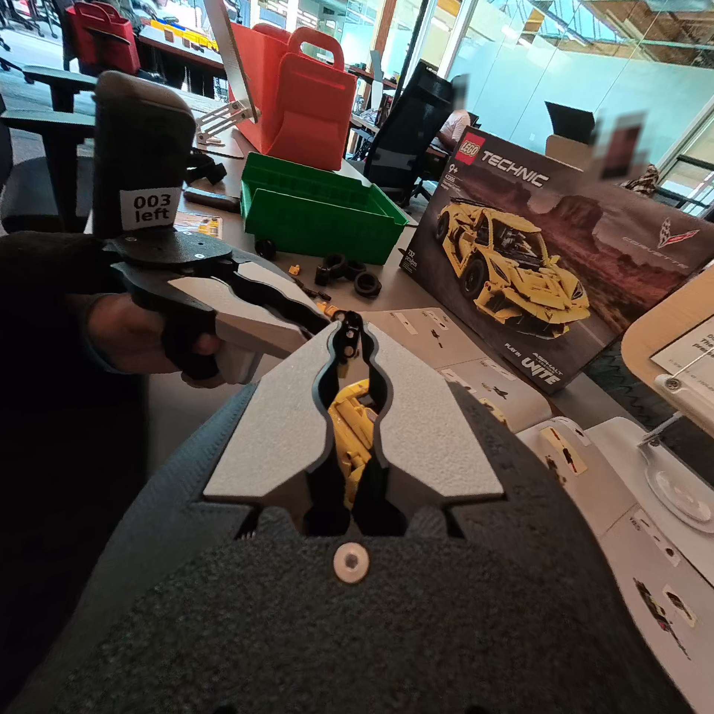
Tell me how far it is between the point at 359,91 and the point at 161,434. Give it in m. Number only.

4.610

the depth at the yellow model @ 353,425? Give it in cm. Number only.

26.0

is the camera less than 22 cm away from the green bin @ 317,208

No.

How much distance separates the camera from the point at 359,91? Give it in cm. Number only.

355.5

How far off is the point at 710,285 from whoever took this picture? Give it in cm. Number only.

31.8

